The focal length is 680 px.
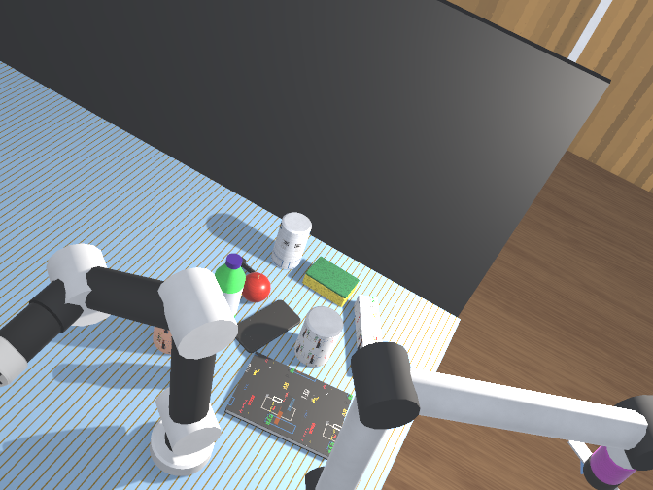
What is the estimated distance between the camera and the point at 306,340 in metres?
1.301

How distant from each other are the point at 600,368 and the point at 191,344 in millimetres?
2309

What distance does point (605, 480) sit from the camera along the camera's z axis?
100.5cm

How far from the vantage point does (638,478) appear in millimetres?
2417

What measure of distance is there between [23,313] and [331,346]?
23.29 inches

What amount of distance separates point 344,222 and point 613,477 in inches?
38.49

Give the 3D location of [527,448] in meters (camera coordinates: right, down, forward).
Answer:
(0.706, 0.717, 2.380)

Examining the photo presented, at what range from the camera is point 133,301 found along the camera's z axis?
2.927 feet

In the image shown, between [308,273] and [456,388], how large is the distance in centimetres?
70.7

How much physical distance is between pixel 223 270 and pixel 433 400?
0.606 meters

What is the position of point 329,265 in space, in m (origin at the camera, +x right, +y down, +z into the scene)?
(0.007, 0.046, 1.499)

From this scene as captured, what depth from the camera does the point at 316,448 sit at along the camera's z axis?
1215mm

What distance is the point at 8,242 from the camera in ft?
4.471

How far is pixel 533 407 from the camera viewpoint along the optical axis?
828 mm

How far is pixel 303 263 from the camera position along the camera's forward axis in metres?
1.534

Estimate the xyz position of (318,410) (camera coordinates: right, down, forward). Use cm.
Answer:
(-1.6, 31.1, 126.9)

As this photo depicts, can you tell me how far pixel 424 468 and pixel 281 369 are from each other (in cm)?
111.4

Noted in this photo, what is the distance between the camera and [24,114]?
1632 mm
